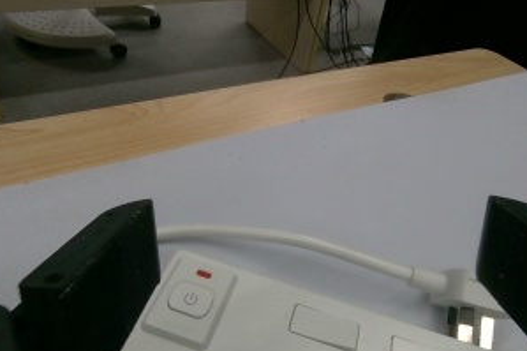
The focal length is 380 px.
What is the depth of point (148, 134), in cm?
31.3
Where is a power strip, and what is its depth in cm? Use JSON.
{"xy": [242, 339], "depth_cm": 15.7}
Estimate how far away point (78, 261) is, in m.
0.068
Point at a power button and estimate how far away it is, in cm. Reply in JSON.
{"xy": [192, 297], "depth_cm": 16.4}
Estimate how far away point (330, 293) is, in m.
0.207
